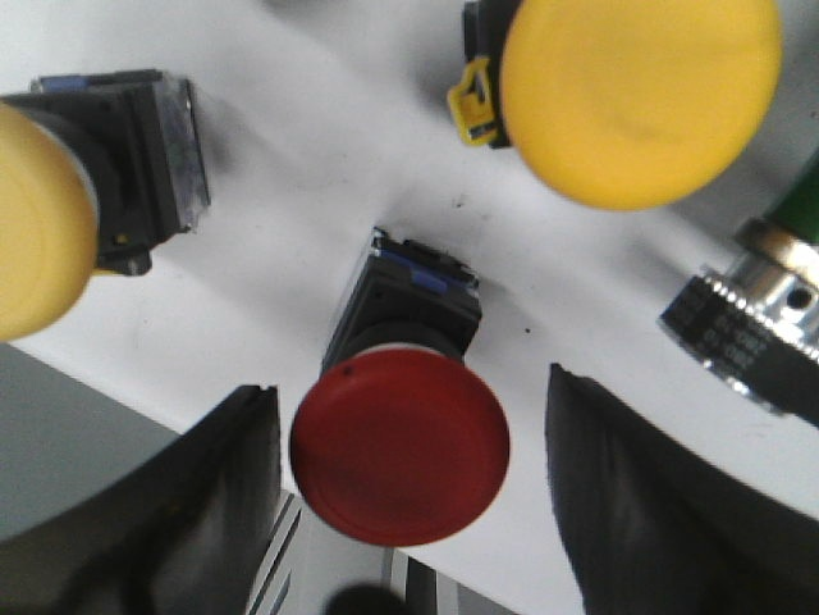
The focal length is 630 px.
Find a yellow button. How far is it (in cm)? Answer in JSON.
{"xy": [632, 99], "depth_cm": 8.9}
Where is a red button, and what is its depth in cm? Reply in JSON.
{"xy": [399, 436], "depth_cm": 10.5}
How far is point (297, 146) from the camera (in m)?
0.16
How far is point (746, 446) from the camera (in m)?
0.20
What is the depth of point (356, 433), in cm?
10.5
